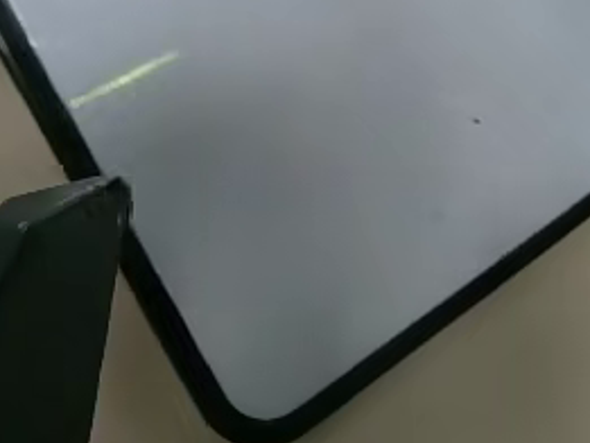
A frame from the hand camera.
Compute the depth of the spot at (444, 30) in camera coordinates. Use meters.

The camera is separated from the spot at (444, 30) by 0.170 meters.

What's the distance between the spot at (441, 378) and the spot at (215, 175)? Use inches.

Taking depth into account, the spot at (441, 378) and the spot at (215, 175) are 2.5 inches apart.

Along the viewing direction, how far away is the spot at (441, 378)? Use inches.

The spot at (441, 378) is at a depth of 7.0 inches.

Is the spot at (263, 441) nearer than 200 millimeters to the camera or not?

Yes.

